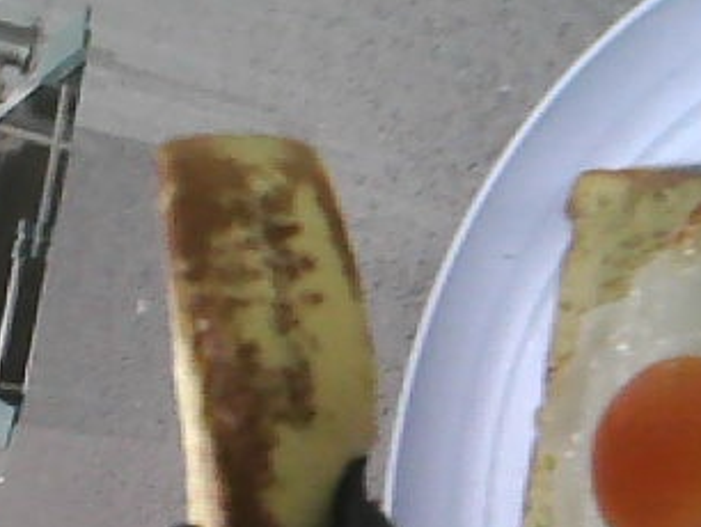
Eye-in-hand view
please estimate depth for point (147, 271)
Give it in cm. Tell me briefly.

In camera coordinates, point (147, 271) has a depth of 65.6 cm.

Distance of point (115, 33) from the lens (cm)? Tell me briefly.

The estimated depth of point (115, 33) from the camera is 84.3 cm.

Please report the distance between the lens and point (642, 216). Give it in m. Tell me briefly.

The distance from the camera to point (642, 216) is 0.248 m.

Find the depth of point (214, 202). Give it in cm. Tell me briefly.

The distance from the camera to point (214, 202) is 10.7 cm.

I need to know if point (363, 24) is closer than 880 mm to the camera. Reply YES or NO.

YES

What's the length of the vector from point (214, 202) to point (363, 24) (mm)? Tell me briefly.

The actual distance between point (214, 202) and point (363, 24) is close to 362 mm.

